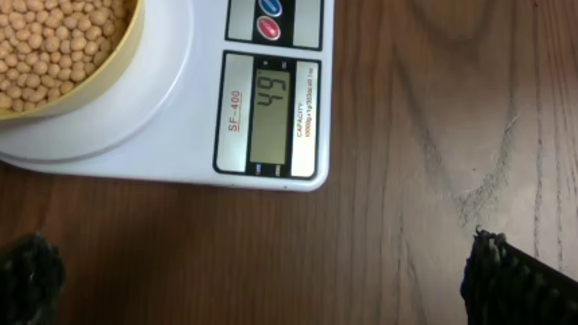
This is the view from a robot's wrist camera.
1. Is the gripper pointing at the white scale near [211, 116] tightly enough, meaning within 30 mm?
No
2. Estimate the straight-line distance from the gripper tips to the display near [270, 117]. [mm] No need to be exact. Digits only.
147
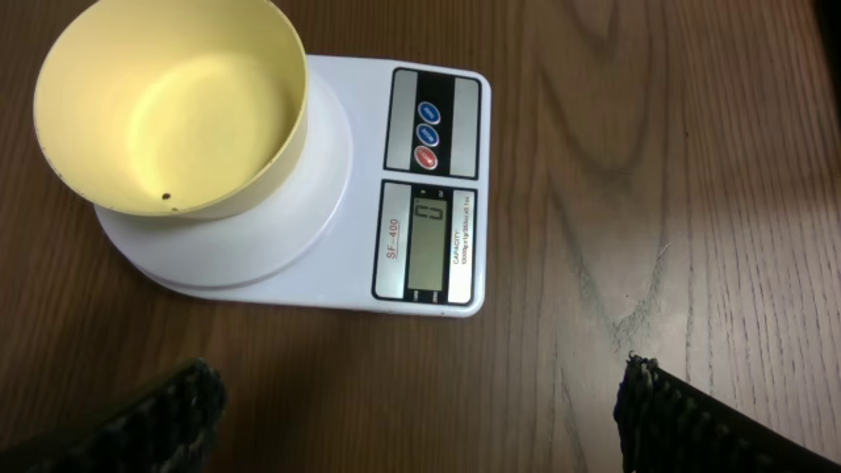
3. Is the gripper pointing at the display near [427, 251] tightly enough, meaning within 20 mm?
No
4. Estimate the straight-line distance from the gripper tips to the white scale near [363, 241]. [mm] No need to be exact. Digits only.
148
